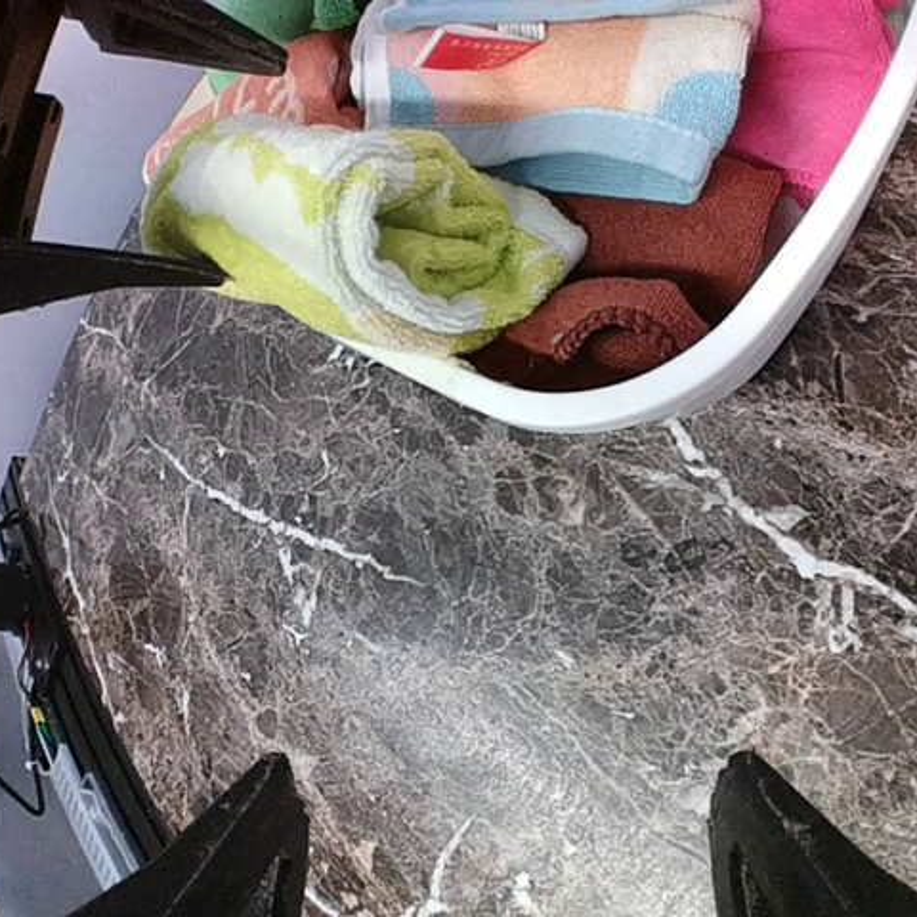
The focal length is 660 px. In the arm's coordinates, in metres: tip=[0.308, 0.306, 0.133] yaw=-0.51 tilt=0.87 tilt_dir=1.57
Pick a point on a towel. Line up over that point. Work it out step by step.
Towel: pixel (373, 234)
Going straight down, the gripper lands at: (700, 713)
Error right in the image ≈ -0.028 m
Error up in the image ≈ 0.106 m
Image right, in the arm's axes = (cos(yaw), sin(yaw)) = (cos(-0.51), sin(-0.51)) = (0.873, -0.488)
Image up, in the arm's axes = (-sin(yaw), cos(yaw)) = (0.488, 0.873)
Move = error right × image right + error up × image up = -0.028 × (0.873, -0.488) + 0.106 × (0.488, 0.873) = (0.027, 0.106) m
Goal = tip + move = (0.308, 0.306) + (0.027, 0.106) = (0.335, 0.412) m
Length of the move = √(0.027² + 0.106²) = 0.109 m
Lined up before the move (within 0.02 m)? 0.109 ≥ 0.02, so no
